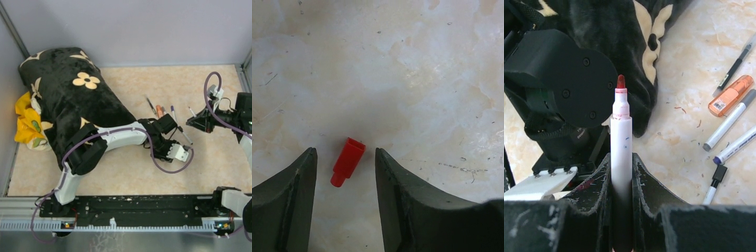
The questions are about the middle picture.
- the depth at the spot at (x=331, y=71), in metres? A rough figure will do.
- Approximately 0.14 m.
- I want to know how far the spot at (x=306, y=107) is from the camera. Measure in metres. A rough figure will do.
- 0.15 m, roughly.
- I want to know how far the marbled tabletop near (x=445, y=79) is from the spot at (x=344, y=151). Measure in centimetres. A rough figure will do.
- I get 8 cm.
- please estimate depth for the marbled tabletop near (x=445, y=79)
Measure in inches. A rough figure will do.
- Looks like 6 in.
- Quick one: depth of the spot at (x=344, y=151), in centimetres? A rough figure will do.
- Its depth is about 15 cm.
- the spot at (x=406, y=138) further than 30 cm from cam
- no
